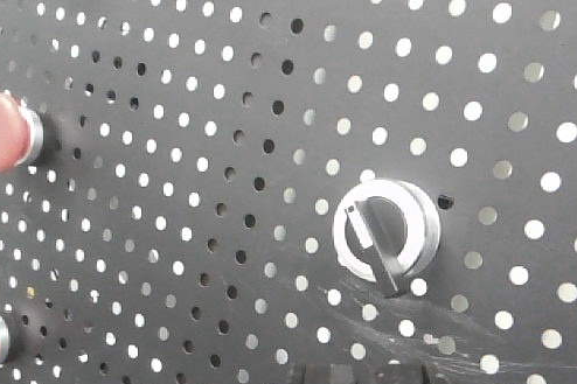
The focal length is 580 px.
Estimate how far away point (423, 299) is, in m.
0.225
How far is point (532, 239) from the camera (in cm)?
20.5
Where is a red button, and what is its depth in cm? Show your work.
Location: (8, 125)
Opposite edges: (10, 96), (10, 169)
Size in pixels = 169 - 96 = 73 px
True size: about 4.0 cm
Distance from the camera = focal length * true size / size in pixels = 580 * 4.0 / 73 = 31.8 cm
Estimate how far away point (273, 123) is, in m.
0.251
